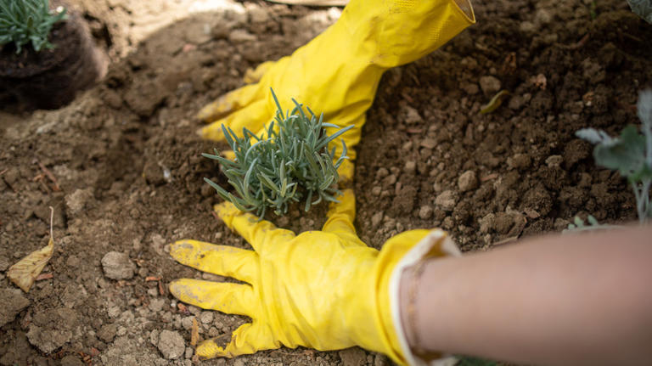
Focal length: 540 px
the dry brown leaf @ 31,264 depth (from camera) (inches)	18.7
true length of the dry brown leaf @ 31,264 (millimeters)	74
